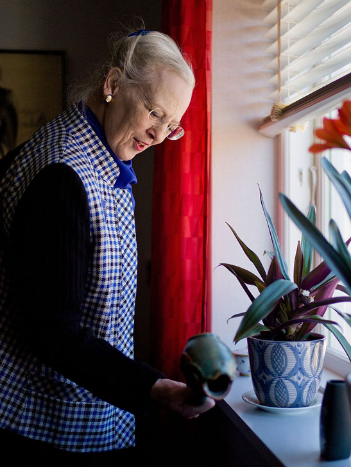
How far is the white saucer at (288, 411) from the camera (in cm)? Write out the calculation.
Edges: (242, 400), (322, 400)
Real span ≈ 17.0 cm
Span in the image = 322 - 242 = 80 px
Focal length ≈ 500 px
Distance from the camera = focal length · real span / span in the image = 500 · 17.0 / 80 = 106.2 cm
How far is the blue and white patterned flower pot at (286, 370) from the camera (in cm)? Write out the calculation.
Edges: (250, 369), (323, 369)
Real span ≈ 15.0 cm
Span in the image = 323 - 250 = 73 px
Distance from the camera = focal length · real span / span in the image = 500 · 15.0 / 73 = 102.7 cm
